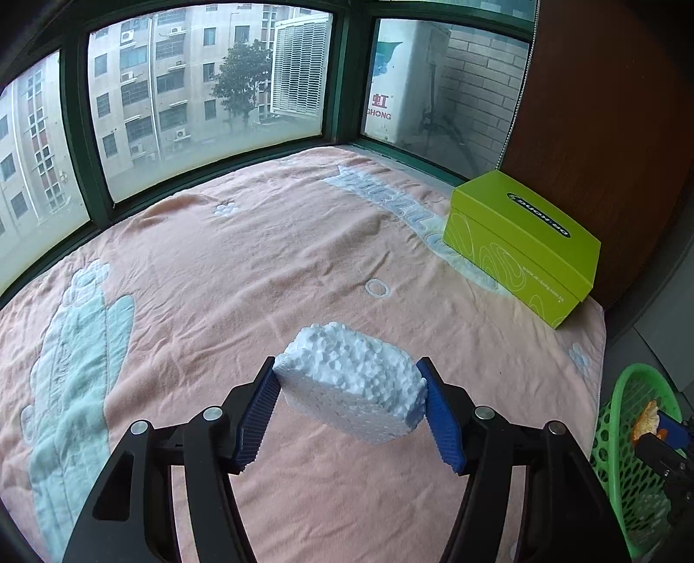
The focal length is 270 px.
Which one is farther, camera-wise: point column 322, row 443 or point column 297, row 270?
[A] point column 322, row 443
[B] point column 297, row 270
B
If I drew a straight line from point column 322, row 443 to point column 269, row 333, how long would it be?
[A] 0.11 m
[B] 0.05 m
A
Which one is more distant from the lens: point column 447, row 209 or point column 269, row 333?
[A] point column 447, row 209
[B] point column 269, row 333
A
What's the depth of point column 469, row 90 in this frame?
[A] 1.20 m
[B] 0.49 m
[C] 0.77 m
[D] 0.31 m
C
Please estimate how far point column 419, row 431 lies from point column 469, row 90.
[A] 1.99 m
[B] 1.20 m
B
